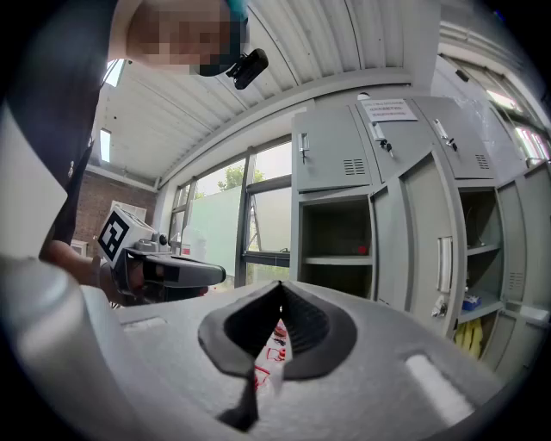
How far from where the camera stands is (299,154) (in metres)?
0.483

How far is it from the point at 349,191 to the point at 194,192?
3.060m

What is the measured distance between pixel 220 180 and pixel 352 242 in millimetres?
2160

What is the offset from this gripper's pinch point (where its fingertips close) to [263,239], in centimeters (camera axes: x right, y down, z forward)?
(-15.7, 19.5, 136.9)

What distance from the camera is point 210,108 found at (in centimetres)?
136.7

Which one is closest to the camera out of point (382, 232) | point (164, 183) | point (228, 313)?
point (228, 313)

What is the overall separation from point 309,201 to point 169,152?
10.596 ft

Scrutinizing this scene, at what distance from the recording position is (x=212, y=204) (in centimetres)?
208.0

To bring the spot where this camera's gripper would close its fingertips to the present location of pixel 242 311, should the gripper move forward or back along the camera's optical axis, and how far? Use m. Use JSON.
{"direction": "back", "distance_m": 0.048}

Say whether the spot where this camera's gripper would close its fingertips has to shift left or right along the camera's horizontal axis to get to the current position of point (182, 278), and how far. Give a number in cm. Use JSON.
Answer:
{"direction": "left", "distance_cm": 11.3}

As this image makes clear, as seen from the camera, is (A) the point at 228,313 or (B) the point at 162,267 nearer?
(A) the point at 228,313

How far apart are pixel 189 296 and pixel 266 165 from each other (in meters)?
1.711

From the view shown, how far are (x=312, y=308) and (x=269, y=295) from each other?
35 millimetres

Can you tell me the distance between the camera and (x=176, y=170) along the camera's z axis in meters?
2.533

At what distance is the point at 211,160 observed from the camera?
2.132 m

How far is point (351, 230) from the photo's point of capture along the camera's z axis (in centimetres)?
71.5

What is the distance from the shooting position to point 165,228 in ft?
9.082

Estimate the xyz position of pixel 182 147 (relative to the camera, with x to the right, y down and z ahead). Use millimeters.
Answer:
(-1888, -1383, 2064)

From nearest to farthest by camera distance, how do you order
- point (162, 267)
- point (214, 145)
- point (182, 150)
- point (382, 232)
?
1. point (162, 267)
2. point (382, 232)
3. point (214, 145)
4. point (182, 150)

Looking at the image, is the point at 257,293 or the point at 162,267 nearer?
the point at 257,293

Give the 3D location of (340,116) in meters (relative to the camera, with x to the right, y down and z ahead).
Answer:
(0.273, -0.435, 0.447)

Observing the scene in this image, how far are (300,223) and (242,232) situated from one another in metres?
1.146

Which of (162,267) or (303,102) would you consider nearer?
(162,267)

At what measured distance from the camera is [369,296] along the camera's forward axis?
40.7 centimetres

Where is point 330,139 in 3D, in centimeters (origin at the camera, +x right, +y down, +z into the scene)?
(20.7, -30.4, 44.7)

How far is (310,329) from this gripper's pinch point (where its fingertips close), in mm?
54

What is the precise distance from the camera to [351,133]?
41.7cm
